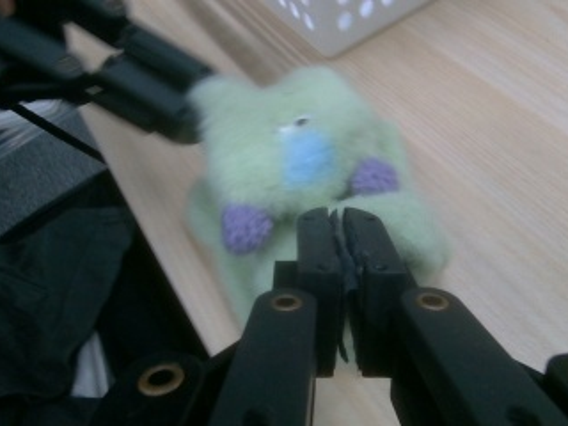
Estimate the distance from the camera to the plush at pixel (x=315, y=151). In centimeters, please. About 12.1 cm.
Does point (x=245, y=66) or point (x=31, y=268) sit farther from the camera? Point (x=31, y=268).
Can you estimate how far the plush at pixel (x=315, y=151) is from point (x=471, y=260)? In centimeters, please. About 8.7 cm.
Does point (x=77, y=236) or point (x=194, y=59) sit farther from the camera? Point (x=77, y=236).
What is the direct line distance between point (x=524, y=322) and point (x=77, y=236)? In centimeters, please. About 30.2 cm.
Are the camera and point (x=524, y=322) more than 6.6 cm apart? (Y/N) Y.
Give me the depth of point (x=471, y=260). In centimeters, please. About 15.8 cm.
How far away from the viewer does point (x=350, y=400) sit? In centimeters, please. About 14.3 cm.
